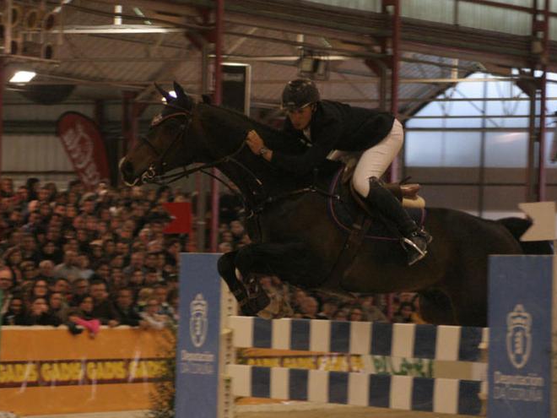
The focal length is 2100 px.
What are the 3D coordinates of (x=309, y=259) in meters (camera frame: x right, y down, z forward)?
(0.16, 0.26, 10.81)

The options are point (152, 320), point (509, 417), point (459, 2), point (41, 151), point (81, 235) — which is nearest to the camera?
point (509, 417)

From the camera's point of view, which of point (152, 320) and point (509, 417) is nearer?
point (509, 417)

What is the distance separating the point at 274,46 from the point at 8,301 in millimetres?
19116

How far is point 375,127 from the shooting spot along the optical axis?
11469mm

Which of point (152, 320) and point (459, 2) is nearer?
point (152, 320)

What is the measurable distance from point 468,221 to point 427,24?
17.2 m

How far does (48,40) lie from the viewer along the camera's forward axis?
19.9 metres

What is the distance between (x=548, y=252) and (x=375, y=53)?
15117 mm

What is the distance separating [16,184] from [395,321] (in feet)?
73.6

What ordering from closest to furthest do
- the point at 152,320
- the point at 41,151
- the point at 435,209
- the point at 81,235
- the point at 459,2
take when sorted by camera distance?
the point at 435,209 → the point at 152,320 → the point at 81,235 → the point at 459,2 → the point at 41,151

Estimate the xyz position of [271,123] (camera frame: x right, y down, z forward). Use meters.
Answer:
(-0.15, -1.79, 44.13)

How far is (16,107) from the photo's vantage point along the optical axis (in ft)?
157

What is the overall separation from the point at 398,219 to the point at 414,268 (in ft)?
1.62

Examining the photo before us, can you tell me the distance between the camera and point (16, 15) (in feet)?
60.6

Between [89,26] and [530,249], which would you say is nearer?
[530,249]

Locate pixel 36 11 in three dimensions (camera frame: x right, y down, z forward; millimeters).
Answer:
(-2199, -1796, 19065)

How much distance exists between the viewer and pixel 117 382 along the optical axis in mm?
17202

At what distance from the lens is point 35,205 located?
72.0ft

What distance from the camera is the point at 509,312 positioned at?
962 cm

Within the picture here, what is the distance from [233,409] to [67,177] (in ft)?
118

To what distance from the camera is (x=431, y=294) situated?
491 inches

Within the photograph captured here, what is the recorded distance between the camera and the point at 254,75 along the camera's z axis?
39.1 m
